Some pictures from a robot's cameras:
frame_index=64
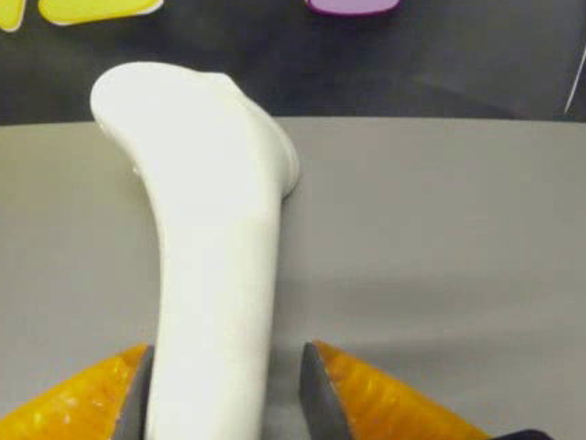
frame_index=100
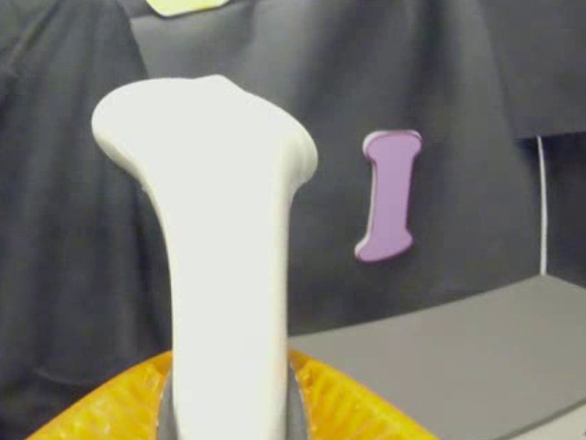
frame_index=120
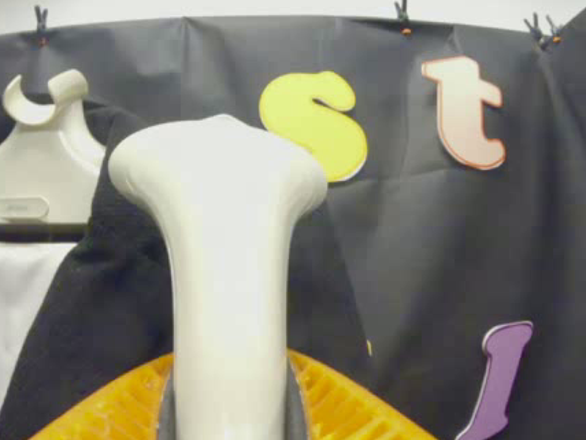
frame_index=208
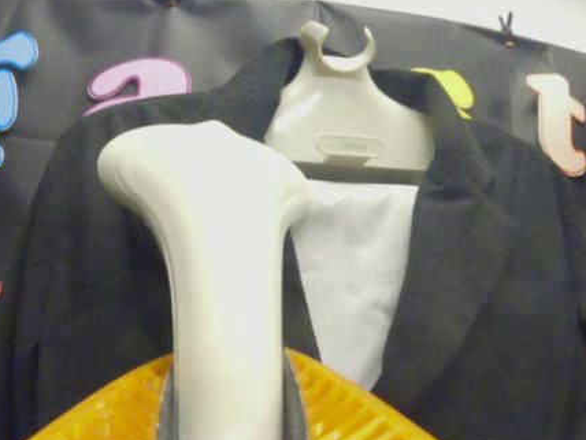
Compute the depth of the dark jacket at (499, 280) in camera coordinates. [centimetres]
Approx. 23.4 cm
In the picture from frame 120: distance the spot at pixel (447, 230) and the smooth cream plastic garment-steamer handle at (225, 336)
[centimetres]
Approx. 49.2 cm
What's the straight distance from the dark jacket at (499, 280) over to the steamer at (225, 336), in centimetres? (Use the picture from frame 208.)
Approx. 18.4 cm
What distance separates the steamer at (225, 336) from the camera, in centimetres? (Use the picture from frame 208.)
Approx. 11.2 cm
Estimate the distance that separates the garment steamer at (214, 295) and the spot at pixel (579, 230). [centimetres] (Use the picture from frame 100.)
Approx. 76.8 cm
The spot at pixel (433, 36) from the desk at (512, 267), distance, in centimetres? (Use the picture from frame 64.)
Approx. 49.0 cm
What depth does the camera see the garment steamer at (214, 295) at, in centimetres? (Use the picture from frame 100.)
Approx. 12.0 cm
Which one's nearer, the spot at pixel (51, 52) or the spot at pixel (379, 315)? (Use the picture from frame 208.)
The spot at pixel (379, 315)
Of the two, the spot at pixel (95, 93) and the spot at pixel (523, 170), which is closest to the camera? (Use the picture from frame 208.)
The spot at pixel (523, 170)
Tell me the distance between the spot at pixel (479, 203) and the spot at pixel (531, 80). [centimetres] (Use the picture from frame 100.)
Approx. 25.1 cm
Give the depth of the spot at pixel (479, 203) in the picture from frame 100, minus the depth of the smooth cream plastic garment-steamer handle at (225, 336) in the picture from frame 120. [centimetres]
58.7 cm
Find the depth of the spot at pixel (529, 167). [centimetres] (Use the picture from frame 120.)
Approx. 59.3 cm
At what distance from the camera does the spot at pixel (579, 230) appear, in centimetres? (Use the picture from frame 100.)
Approx. 66.7 cm
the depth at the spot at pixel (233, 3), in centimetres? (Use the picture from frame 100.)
Approx. 54.4 cm
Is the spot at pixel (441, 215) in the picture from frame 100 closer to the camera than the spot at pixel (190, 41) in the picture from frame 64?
Nope
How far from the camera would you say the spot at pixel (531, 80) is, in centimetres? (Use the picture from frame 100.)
Approx. 60.3 cm
